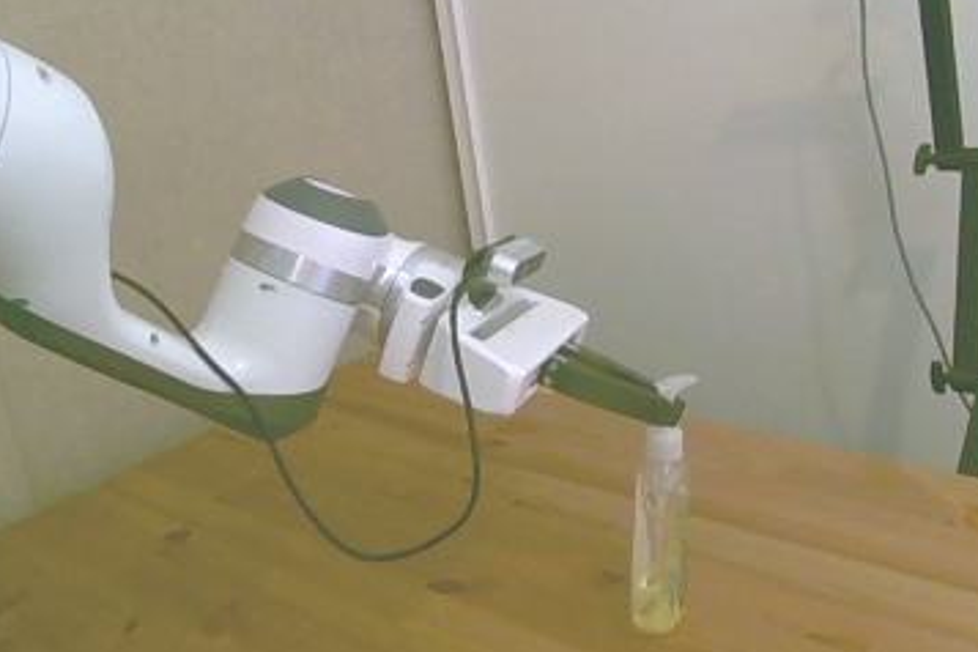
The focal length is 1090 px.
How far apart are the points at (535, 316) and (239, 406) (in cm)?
23.7
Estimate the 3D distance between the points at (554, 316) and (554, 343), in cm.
5.8
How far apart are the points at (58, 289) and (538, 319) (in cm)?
35.8
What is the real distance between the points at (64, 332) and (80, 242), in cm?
5.9
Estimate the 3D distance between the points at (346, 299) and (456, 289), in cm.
8.5
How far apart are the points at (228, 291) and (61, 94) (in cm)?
20.0
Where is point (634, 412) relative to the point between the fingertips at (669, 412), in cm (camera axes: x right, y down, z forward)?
-2.6, -0.1, -0.5
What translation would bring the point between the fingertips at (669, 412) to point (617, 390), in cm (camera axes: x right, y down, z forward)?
-3.8, -1.7, -0.7
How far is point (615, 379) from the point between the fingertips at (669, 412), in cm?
4.7
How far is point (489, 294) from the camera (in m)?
0.807
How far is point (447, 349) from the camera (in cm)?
72.4
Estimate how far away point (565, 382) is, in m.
0.782
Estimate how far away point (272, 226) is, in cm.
71.8
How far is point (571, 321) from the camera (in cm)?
85.3
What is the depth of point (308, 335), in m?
0.720
